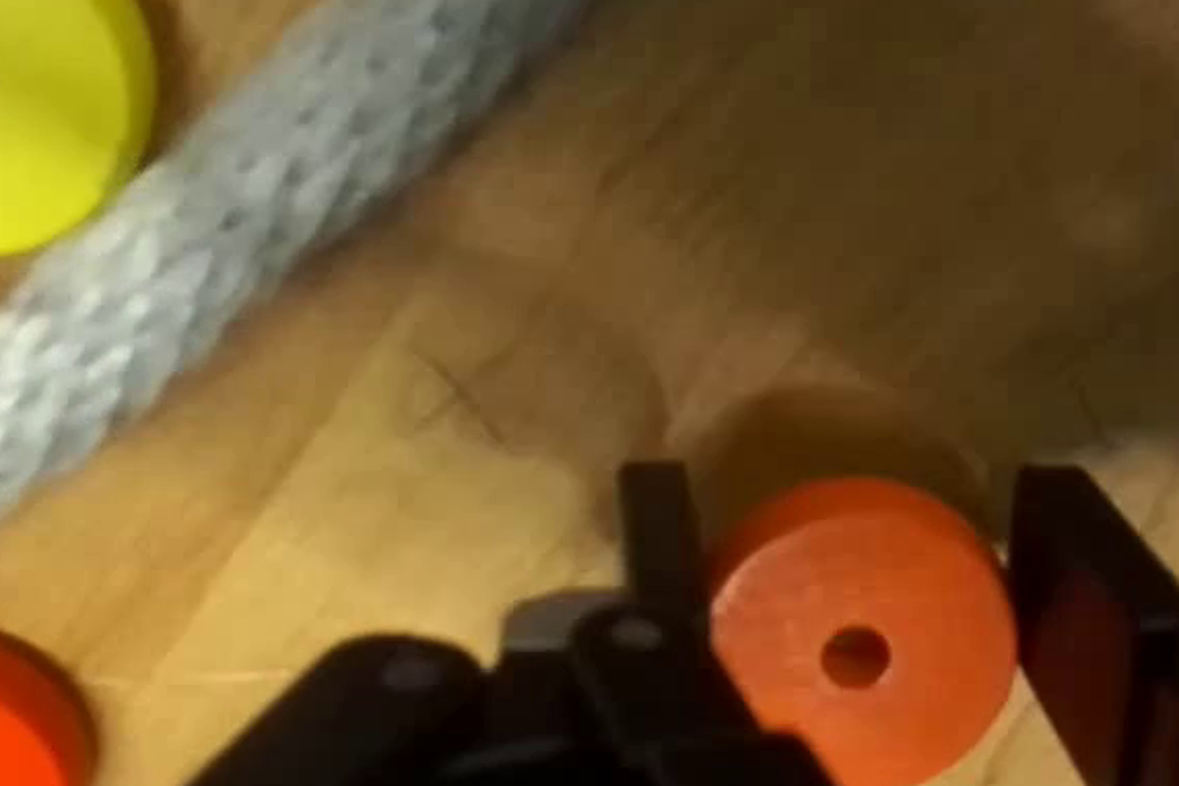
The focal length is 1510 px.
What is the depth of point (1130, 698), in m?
0.135
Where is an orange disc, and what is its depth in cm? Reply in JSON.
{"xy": [784, 636], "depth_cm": 16.6}
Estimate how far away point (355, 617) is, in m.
0.187
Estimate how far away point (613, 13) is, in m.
0.153
